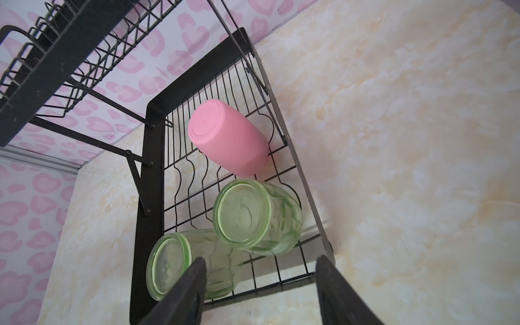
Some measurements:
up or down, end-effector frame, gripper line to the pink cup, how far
Up by 0.017 m
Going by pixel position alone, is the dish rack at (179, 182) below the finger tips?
No
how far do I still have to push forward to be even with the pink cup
0.143 m
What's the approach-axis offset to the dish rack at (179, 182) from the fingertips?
0.262 m
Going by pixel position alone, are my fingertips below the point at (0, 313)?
No
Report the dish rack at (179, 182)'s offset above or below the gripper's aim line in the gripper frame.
Down by 0.115 m
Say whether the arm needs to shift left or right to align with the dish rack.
Left
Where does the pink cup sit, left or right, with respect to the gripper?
Left
